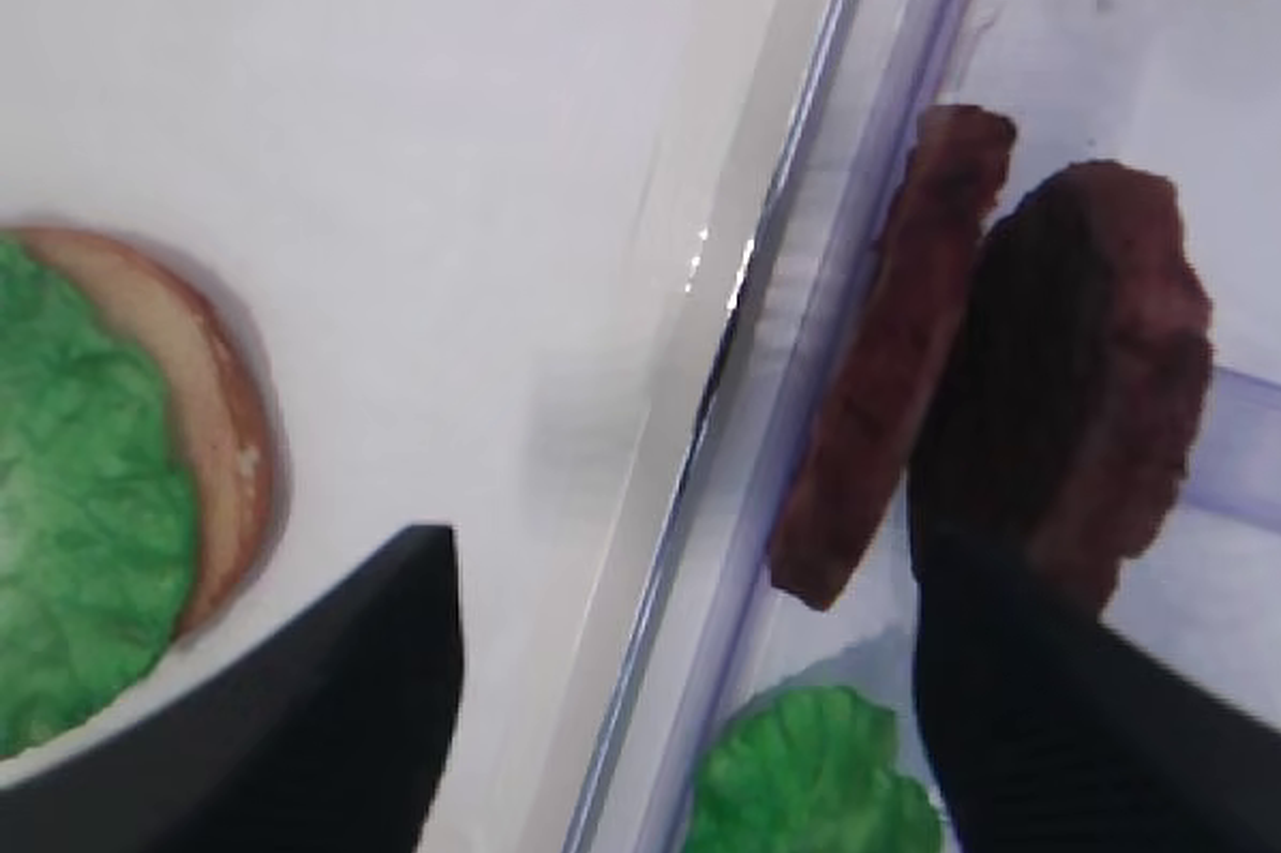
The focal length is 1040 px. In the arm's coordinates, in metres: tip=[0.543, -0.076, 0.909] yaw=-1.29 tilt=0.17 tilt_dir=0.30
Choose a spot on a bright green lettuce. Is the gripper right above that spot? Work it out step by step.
Bright green lettuce: at (97, 498)
Going straight down, the gripper lands at: (687, 377)
Gap right in the image ~ -0.124 m
Gap up in the image ~ -0.022 m
Image right, in the arm's axes = (cos(yaw), sin(yaw)) = (cos(-1.29), sin(-1.29)) = (0.277, -0.961)
Image up, in the arm's axes = (-sin(yaw), cos(yaw)) = (0.961, 0.277)
Move = gap right * image right + gap up * image up = -0.124 * (0.277, -0.961) + (-0.022) * (0.961, 0.277) = (-0.055, 0.113) m
New position = tip + move = (0.543, -0.076) + (-0.055, 0.113) = (0.488, 0.037) m
Distance to move = sqrt((-0.055)**2 + 0.113**2) = 0.126 m
Lined up (within 0.02 m)? 0.126 >= 0.02, so no
